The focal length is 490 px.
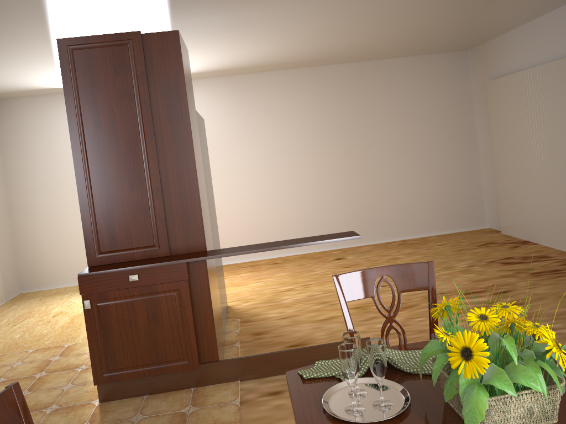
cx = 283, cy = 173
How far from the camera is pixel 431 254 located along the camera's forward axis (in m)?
5.60

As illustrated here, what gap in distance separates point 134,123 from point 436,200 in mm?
4810

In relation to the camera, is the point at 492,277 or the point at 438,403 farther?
the point at 492,277

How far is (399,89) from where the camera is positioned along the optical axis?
6588 millimetres

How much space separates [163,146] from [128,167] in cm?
25

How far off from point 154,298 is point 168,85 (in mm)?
1291

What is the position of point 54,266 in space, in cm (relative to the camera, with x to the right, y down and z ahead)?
(-292, 120, 625)

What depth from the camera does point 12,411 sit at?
993 mm

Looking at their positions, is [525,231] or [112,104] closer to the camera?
[112,104]

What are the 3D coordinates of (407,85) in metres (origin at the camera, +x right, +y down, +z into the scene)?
(1.68, -1.18, 6.60)

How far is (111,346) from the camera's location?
2860 mm

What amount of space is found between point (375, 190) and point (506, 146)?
170 cm

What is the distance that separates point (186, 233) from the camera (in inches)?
121

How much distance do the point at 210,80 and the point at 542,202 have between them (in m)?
4.20

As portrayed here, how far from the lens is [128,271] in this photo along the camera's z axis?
2.86m

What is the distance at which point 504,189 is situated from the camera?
6.08m

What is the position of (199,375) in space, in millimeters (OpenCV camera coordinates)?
(-505, 1229, 2966)

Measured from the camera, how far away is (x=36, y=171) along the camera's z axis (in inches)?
244

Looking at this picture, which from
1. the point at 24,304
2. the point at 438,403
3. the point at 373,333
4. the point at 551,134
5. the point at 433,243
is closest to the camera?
the point at 438,403

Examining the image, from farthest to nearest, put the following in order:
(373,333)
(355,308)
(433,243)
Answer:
(433,243)
(355,308)
(373,333)

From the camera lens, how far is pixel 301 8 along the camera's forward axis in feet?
12.3

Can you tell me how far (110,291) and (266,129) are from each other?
12.8 feet
